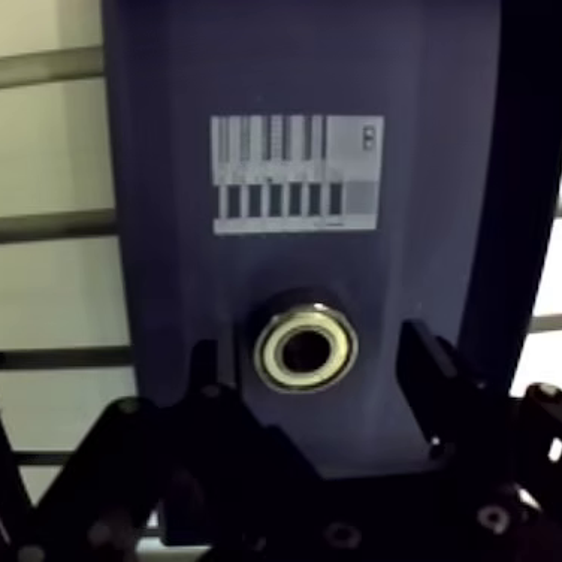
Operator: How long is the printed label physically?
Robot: 0.050 metres.
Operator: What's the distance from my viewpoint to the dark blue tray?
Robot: 0.159 metres.
